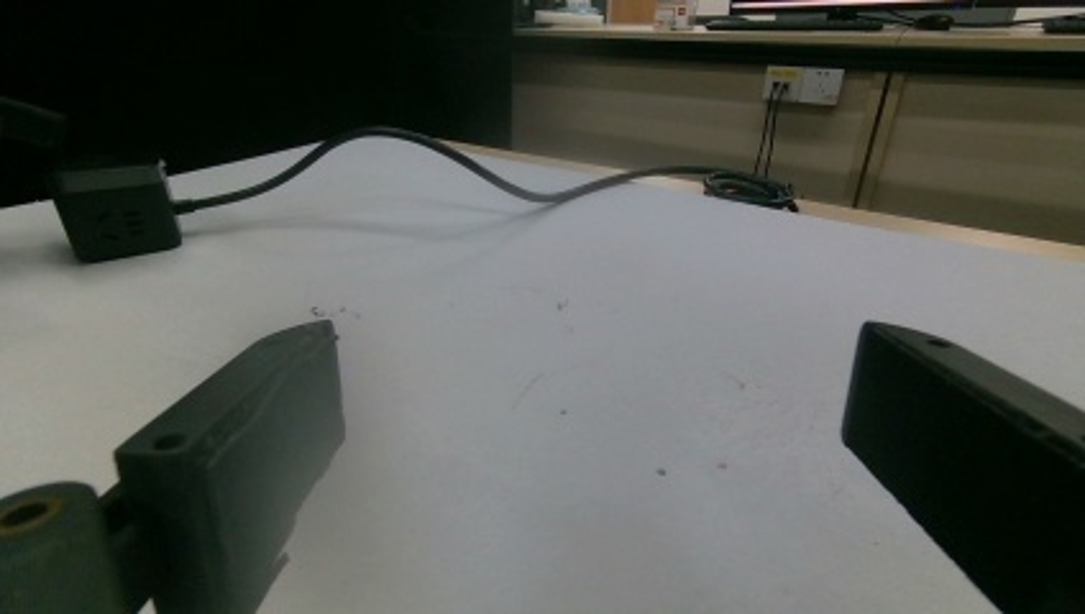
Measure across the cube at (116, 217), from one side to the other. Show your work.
Physical size ~ 5.7 cm
Edge pixels: (107, 166), (124, 256)
Apparent size = sqrt((124 - 107)**2 + (256 - 166)**2) = 92 px
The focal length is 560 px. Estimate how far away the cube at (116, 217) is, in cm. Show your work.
Distance = focal length * physical size / apparent size = 560 * 5.7 / 92 = 34.7 cm
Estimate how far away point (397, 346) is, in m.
0.267
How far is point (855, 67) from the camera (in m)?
1.273
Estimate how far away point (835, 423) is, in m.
0.215
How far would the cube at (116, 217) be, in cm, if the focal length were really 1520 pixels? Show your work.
Distance = focal length * physical size / apparent size = 1520 * 5.7 / 92 = 94.2 cm
